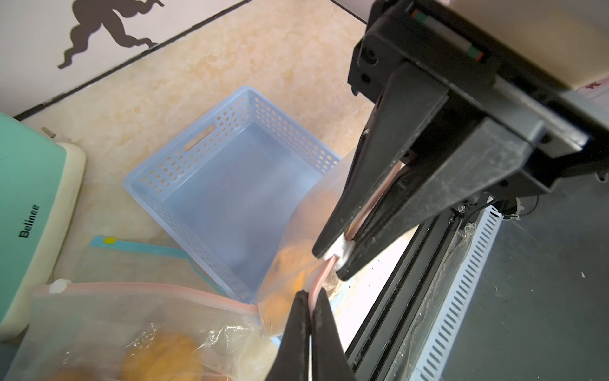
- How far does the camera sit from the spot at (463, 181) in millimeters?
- It's roughly 77 millimetres from the lens.
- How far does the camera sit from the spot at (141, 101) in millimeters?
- It's roughly 453 millimetres from the lens.
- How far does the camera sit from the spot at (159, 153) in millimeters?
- It's roughly 327 millimetres from the lens.
